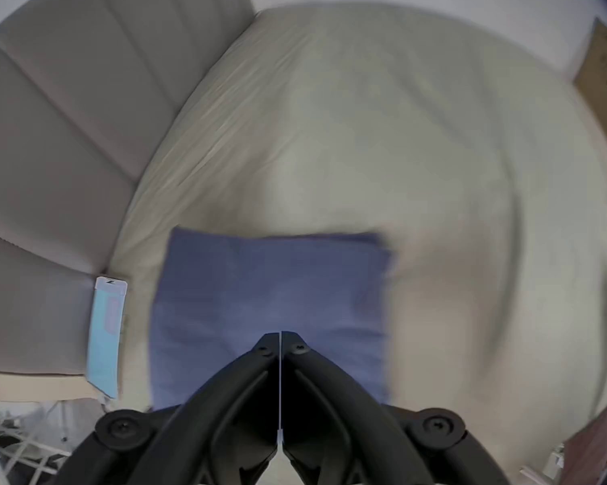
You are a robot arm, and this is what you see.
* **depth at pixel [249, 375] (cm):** 7.2
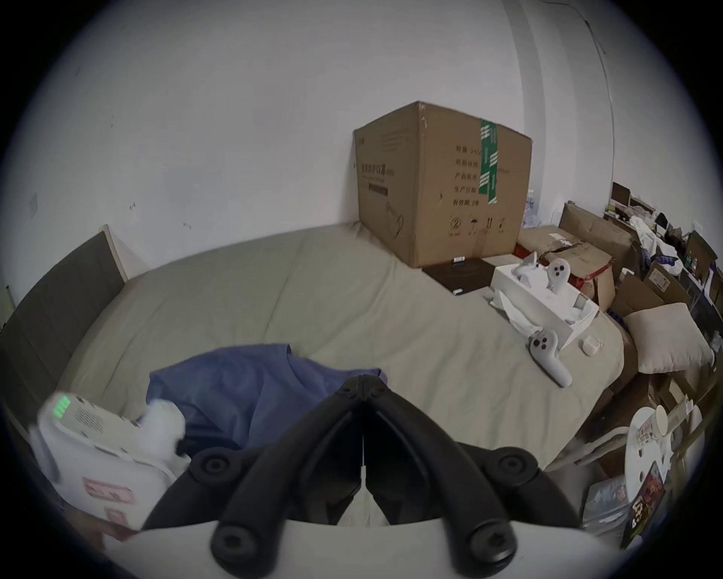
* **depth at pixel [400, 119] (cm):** 48.6
